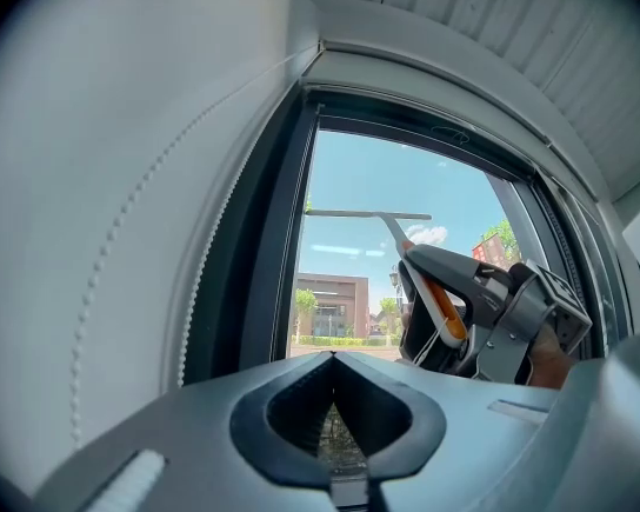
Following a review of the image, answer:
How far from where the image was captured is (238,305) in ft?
0.504

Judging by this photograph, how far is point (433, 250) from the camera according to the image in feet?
0.519

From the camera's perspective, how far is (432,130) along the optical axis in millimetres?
351

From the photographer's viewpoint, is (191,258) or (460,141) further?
(460,141)

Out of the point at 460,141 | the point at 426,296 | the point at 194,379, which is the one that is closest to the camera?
the point at 194,379

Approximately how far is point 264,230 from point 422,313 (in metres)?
0.186

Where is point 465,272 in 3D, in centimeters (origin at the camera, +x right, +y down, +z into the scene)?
(12.7, 1.3, 12.8)

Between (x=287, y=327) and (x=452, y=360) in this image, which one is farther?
(x=287, y=327)

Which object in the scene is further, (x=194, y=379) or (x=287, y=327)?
(x=287, y=327)

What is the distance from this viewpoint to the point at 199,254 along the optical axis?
0.445ft

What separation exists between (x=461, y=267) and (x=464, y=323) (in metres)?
0.050

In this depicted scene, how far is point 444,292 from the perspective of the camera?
14.5cm

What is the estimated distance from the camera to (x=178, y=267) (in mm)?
112

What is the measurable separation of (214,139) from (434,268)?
238mm

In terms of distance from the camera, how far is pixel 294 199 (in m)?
0.220

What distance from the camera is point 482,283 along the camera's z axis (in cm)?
11.8

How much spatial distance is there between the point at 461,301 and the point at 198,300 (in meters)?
0.230

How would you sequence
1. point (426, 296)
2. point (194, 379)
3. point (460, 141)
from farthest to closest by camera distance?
1. point (460, 141)
2. point (426, 296)
3. point (194, 379)

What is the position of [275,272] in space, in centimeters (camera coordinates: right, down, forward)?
(-4.4, 1.6, 17.5)

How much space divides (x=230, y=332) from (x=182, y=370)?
49 mm

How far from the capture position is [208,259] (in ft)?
0.480

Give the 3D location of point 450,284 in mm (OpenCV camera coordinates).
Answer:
(117, 25, 137)

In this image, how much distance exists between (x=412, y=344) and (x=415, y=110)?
0.502 meters
